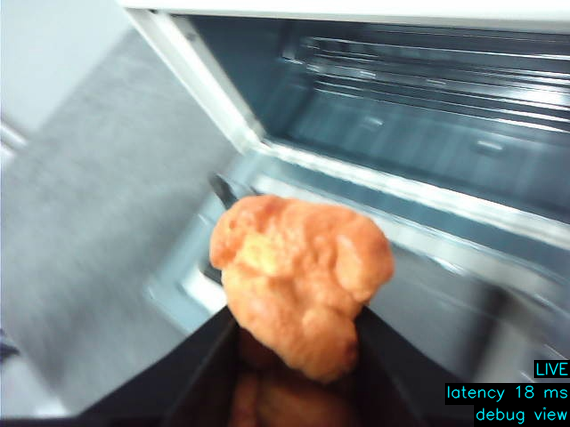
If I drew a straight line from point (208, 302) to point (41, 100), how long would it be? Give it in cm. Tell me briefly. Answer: Around 58.6 centimeters, point to point.
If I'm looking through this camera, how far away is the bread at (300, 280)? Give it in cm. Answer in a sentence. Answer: The camera is 9.7 centimeters from the bread at (300, 280).
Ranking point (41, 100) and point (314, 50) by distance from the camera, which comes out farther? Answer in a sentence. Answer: I think point (41, 100).
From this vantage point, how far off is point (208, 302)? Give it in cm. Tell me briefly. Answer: Roughly 36.9 centimeters from the viewpoint.
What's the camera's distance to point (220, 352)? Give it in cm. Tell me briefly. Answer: 9.2 centimeters, roughly.
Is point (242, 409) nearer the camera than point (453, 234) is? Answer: Yes.
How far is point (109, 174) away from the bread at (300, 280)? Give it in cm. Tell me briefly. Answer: Around 51.3 centimeters.
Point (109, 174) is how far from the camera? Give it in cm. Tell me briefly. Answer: About 54.2 centimeters.
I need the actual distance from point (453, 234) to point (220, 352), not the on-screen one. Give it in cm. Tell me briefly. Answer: Best guess: 25.3 centimeters.
